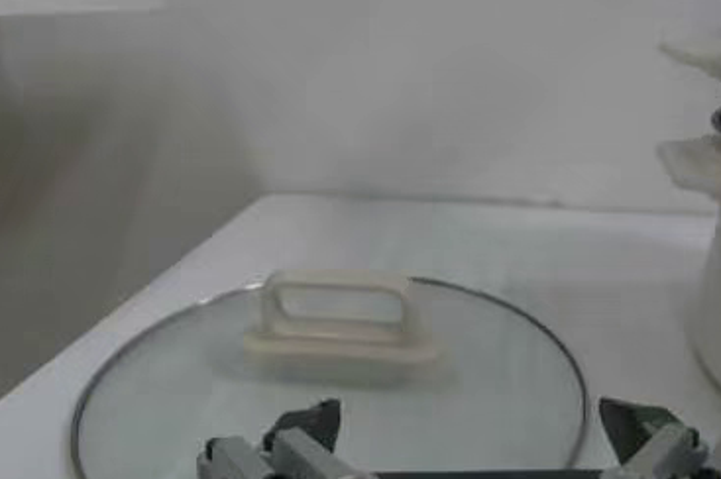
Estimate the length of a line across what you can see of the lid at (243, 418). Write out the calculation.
Real size ≈ 28.4 cm
Edges: (75, 465), (553, 334)
Size in the image = √((553 - 75)² + (465 - 334)²) = 496 px
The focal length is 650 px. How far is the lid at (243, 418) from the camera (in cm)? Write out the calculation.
Distance = focal length · real size / size in the image = 650 · 28.4 / 496 = 37.2 cm
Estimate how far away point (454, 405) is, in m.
0.360
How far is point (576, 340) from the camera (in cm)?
43.5
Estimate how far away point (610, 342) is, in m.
0.433
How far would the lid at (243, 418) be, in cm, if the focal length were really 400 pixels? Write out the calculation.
Distance = focal length · real size / size in the image = 400 · 28.4 / 496 = 22.9 cm
